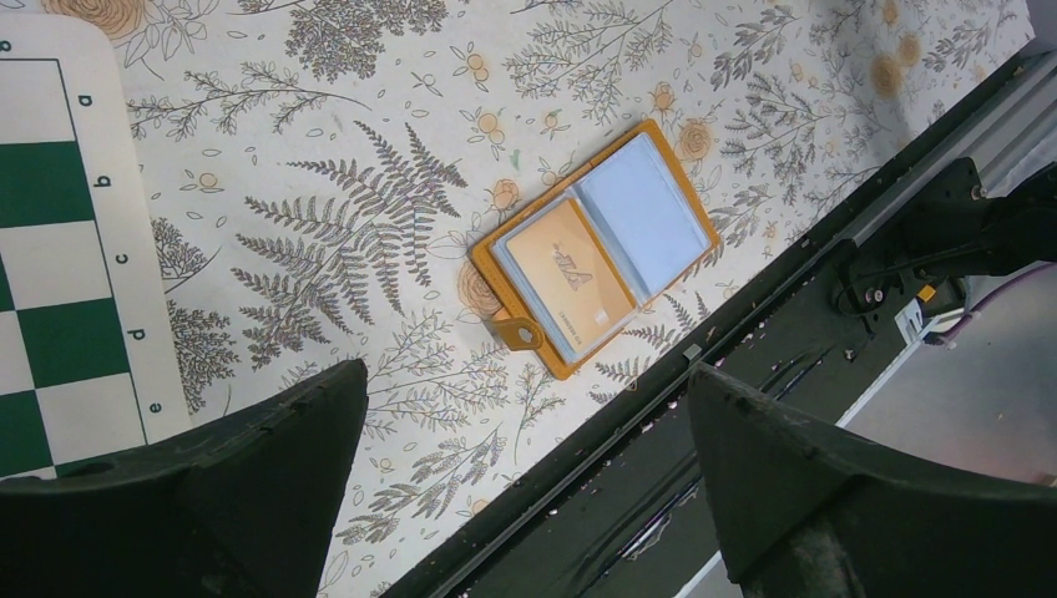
Question: Would the gripper need to open wider for the card holder at (603, 242) than for the beige card at (562, 262)?
Answer: yes

Question: If a gripper carried one of them right in front of its camera, which would leave more of the scene visible, the card holder at (603, 242) or the beige card at (562, 262)?
Answer: the beige card

